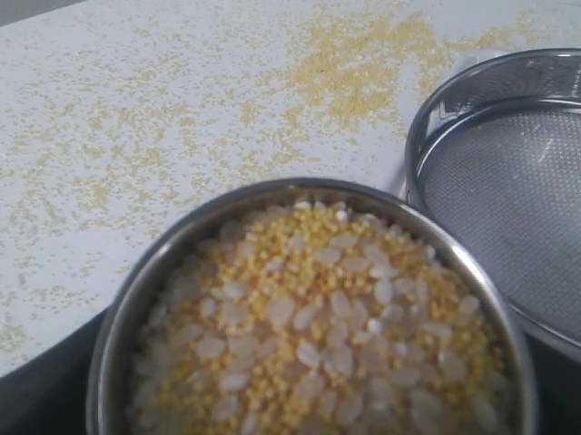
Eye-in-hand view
[INFO] the point at (163, 92) distance to camera: 367 mm
[INFO] the point at (484, 217) compared to the point at (238, 86), nearer: the point at (484, 217)
[INFO] depth margin the point at (191, 114) over the point at (206, 377): 276 mm
[INFO] the point at (504, 364) depth (from camera): 73 mm
[INFO] the point at (561, 27) range from camera: 401 mm
[INFO] est. distance the point at (504, 364) to the point at (561, 27): 426 mm
[INFO] distance the point at (191, 114) to the point at (484, 217): 224 mm
[INFO] Euclidean the point at (163, 92)–the point at (238, 86): 61 mm
